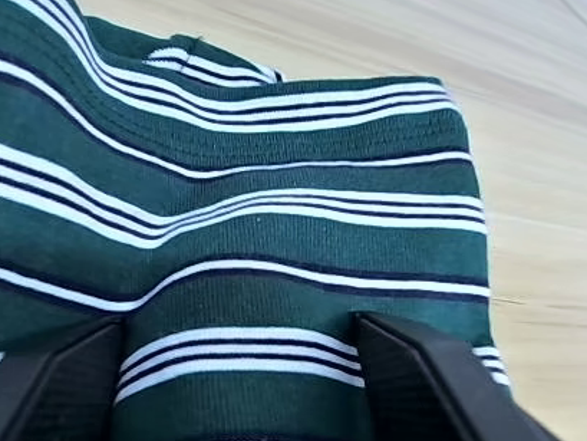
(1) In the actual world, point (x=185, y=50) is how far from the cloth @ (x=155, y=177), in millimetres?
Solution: 57 millimetres
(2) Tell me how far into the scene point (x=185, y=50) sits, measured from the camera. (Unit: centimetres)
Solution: 15.7 centimetres
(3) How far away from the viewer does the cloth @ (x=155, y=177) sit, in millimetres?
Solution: 124 millimetres
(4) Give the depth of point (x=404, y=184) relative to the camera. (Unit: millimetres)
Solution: 134 millimetres
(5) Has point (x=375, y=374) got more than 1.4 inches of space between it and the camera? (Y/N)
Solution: Y
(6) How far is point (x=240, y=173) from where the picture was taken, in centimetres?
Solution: 13.2 centimetres
